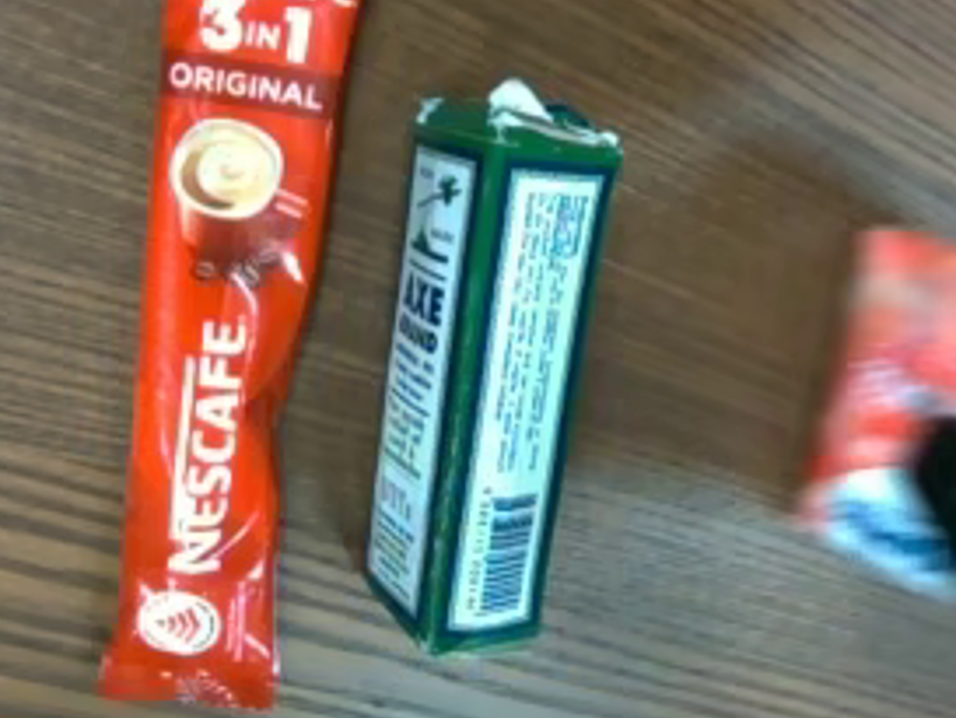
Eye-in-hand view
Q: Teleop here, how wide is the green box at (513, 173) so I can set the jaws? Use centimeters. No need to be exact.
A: Approximately 3 centimeters
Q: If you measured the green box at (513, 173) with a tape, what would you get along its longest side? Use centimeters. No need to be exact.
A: Approximately 10 centimeters
